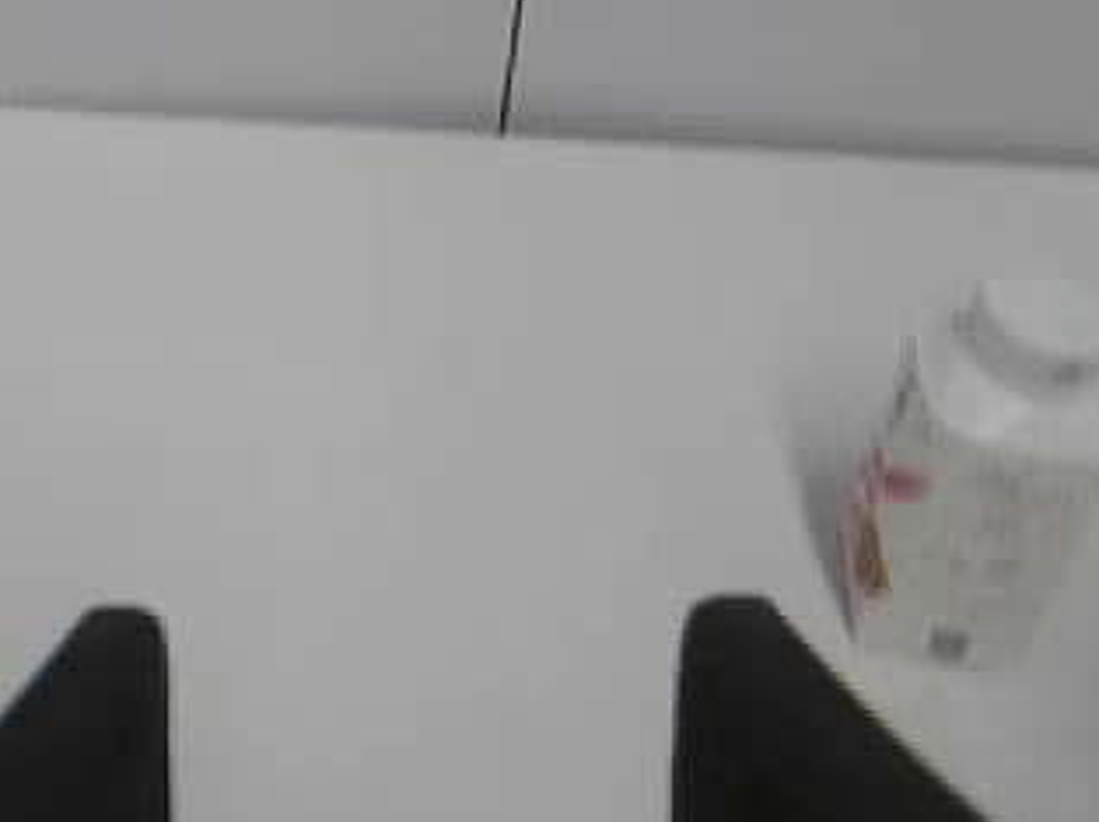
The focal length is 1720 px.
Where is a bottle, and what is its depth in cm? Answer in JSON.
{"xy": [978, 522], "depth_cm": 45.5}
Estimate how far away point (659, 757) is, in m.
0.447
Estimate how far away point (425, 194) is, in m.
0.657
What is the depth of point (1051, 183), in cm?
68.7
